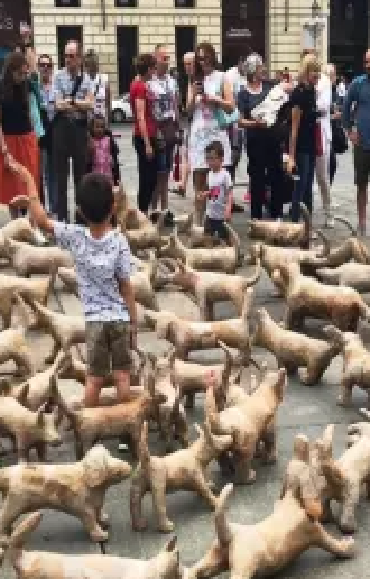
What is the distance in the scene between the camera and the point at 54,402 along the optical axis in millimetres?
5391

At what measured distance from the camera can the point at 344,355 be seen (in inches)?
237

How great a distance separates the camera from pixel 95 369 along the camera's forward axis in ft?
18.1

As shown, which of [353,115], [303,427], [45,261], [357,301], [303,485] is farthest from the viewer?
[353,115]

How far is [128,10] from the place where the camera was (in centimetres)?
4341

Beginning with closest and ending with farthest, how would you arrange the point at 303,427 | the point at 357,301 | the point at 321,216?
the point at 303,427 < the point at 357,301 < the point at 321,216

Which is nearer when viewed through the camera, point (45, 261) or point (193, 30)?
point (45, 261)

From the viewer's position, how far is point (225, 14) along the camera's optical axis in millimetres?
45090

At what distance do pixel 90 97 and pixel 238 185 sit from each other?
517 centimetres

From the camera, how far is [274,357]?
693 centimetres

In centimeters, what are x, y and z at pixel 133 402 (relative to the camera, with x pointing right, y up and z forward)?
(-26, -57, 501)

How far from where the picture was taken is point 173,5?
43884mm

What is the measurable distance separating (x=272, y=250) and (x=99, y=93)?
13.6ft

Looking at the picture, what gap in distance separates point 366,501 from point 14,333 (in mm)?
2621

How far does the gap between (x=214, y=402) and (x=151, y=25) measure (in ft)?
132

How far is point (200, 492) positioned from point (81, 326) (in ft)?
6.67

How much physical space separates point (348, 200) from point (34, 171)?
15.8 feet

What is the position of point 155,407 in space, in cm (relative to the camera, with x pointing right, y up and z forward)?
(-15, -60, 511)

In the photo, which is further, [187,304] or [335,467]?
[187,304]

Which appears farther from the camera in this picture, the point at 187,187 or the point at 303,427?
the point at 187,187

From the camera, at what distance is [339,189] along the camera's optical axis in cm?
1505

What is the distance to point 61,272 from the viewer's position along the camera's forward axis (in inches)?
329

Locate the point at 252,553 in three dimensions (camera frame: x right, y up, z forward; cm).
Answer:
(26, -101, 378)
